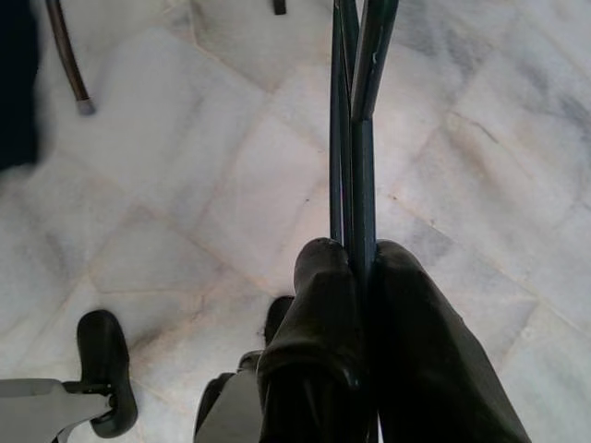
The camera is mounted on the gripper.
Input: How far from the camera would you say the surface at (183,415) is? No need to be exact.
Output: approx. 24 in
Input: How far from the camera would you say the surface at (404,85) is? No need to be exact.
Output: approx. 27 in
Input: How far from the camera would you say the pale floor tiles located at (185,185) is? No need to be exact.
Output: approx. 25 in
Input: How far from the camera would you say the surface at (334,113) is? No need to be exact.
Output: approx. 5 in
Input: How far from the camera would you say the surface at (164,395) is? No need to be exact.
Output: approx. 24 in
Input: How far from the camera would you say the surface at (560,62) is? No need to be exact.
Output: approx. 28 in
